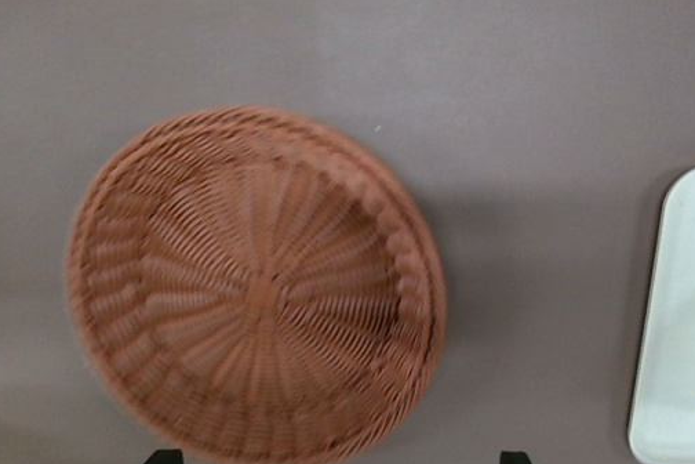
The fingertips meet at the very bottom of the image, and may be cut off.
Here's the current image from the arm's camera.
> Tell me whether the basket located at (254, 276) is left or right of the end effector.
left
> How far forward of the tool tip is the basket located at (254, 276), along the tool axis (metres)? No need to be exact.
0.29 metres
